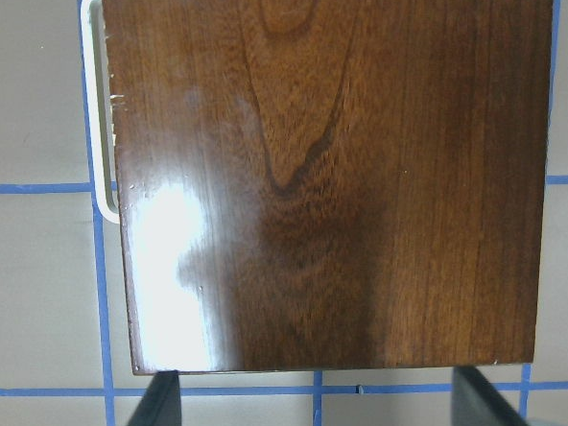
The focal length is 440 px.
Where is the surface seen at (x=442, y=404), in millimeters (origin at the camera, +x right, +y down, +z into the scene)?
(185, 223, 518)

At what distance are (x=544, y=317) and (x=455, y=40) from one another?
1.254 feet

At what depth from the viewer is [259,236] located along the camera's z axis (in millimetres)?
274

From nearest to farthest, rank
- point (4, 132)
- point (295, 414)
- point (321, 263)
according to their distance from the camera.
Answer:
point (321, 263) < point (4, 132) < point (295, 414)

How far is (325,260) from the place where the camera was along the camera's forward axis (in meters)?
0.277

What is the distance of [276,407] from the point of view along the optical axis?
51.5 centimetres

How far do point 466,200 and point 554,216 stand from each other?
285 mm

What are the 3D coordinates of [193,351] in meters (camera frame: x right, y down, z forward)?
(-0.058, 0.088, 0.282)

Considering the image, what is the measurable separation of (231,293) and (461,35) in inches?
8.08

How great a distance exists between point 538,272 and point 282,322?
0.164m

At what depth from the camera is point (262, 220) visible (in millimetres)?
272

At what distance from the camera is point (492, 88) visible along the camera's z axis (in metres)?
0.264

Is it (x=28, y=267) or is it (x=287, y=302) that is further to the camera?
(x=28, y=267)

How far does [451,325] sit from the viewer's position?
0.284 m

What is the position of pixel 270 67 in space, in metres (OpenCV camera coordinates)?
(-0.008, -0.085, 0.260)

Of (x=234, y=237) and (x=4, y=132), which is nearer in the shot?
(x=234, y=237)

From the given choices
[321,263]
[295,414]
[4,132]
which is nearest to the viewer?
[321,263]

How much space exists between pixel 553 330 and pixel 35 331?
58.8 cm

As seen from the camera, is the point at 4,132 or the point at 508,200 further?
the point at 4,132

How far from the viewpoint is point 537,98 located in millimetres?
265

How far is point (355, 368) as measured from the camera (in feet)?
0.944

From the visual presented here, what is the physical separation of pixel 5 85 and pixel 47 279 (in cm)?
21.2

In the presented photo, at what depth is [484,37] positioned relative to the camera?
26.0cm
